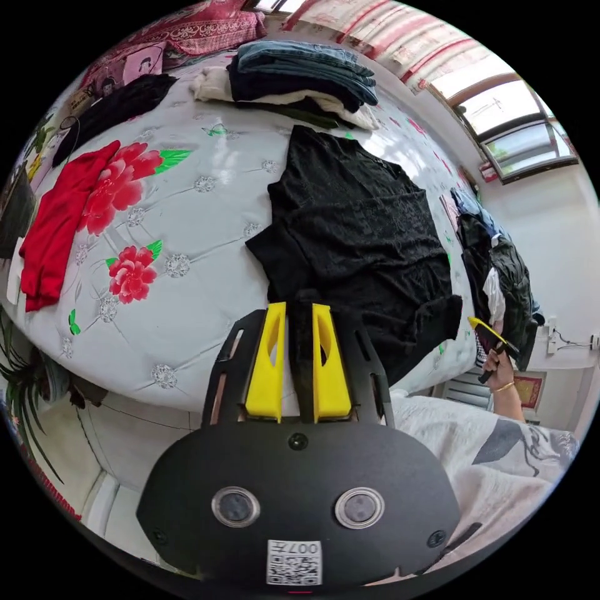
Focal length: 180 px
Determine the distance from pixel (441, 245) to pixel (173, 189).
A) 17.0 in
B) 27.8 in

B

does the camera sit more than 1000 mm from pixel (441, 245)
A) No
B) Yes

A

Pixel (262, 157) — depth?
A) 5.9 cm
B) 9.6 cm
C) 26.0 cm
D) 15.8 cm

C

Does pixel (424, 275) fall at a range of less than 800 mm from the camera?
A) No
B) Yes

B

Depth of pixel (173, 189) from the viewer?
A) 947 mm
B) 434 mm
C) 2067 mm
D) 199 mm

D

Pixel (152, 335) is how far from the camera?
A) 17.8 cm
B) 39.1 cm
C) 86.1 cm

A

